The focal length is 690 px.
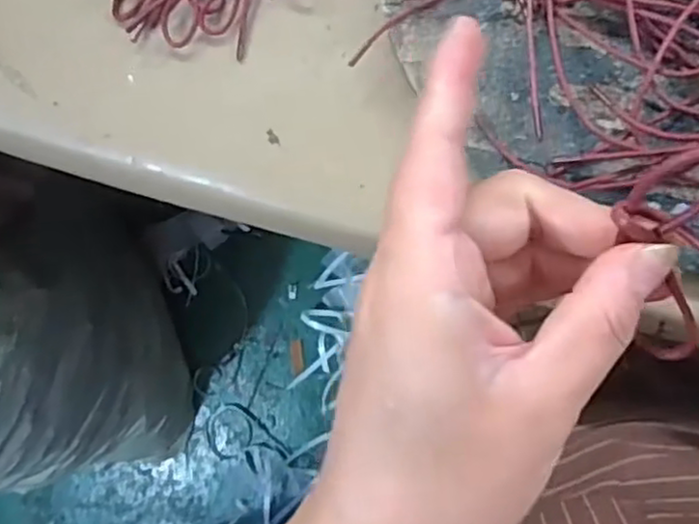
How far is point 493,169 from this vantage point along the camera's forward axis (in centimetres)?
30.8

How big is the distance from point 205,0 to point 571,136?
0.196 metres

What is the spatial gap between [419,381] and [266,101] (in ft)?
0.714

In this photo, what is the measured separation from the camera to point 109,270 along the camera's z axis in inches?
33.67

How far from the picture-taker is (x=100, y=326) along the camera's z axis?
2.742ft

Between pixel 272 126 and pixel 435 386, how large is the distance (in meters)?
0.211

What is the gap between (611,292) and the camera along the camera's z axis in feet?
0.557

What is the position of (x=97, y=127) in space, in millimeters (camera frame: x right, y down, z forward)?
(-129, -72, 358)

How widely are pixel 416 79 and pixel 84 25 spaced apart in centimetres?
18.0

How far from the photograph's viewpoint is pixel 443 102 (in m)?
0.173

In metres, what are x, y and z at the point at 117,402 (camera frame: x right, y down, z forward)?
(-0.291, 0.169, 0.923)

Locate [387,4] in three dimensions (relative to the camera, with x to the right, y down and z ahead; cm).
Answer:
(1.9, -12.6, 31.7)

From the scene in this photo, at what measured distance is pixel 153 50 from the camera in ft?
1.162

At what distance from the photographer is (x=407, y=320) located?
0.162 metres

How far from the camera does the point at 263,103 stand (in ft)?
1.121

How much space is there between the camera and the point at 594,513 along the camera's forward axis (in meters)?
0.333
